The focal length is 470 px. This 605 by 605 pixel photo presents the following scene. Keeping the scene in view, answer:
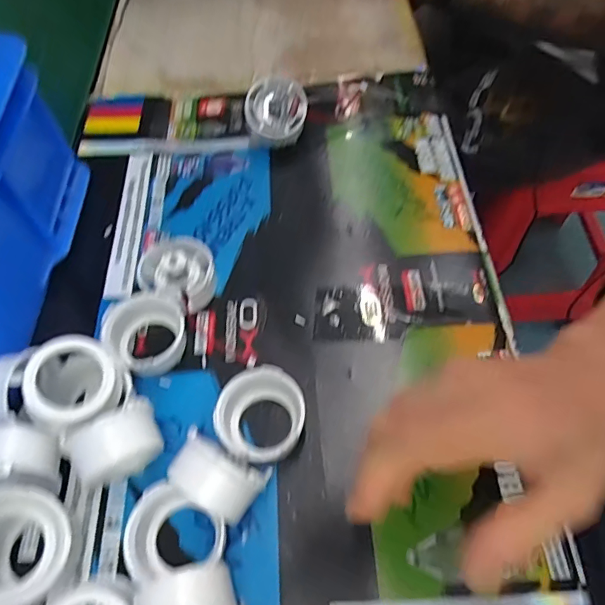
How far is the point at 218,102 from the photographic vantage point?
0.473 metres

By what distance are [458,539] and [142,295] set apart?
0.833 ft

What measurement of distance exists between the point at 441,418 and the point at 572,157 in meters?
0.621

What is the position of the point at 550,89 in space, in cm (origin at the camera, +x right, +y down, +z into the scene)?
(32.1, -27.5, 61.0)

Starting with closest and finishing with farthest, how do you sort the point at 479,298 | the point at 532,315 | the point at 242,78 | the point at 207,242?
1. the point at 479,298
2. the point at 207,242
3. the point at 242,78
4. the point at 532,315

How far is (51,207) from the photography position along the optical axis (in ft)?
1.191

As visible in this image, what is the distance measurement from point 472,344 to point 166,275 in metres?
0.220

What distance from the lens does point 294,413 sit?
0.302 m

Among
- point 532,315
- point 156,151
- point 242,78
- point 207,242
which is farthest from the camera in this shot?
point 532,315

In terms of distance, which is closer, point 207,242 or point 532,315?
point 207,242

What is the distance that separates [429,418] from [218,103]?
39.8 centimetres

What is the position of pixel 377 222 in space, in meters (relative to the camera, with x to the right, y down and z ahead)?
(0.060, -0.064, 0.377)

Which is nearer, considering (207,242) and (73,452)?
(73,452)

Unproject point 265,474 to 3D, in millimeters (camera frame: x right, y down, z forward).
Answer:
(-22, 101, 276)

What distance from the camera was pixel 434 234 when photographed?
36.8 centimetres

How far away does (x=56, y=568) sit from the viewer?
245mm

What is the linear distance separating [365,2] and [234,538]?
0.567 meters

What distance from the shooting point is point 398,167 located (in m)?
0.403

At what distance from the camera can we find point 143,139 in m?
0.445

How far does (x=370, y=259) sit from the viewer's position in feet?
1.178

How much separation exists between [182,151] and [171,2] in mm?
244

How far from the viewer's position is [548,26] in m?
0.501
